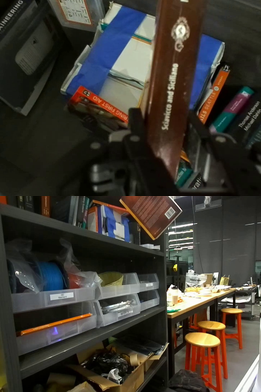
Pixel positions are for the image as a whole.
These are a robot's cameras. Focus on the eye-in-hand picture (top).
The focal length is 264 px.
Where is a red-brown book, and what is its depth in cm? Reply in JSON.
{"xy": [177, 55], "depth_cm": 14.9}
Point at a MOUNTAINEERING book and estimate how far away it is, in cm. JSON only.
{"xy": [8, 50], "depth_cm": 53.7}
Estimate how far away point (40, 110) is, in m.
0.652
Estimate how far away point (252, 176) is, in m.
0.093
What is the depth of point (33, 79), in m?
0.627
